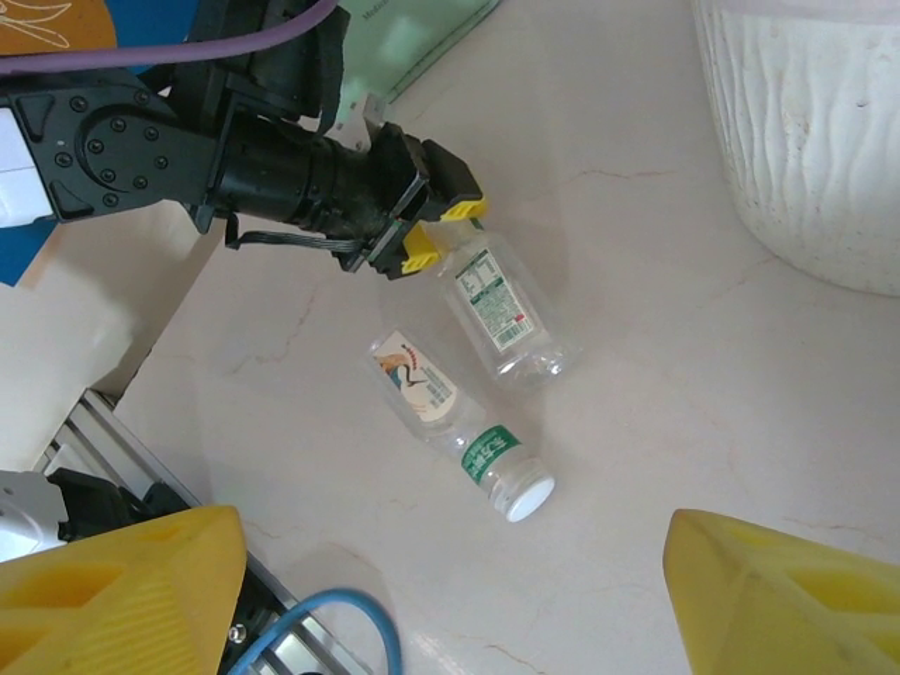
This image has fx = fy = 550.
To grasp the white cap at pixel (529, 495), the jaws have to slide right.
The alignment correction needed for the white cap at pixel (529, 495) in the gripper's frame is 5 cm right and 17 cm down.
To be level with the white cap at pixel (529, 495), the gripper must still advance 19 cm.
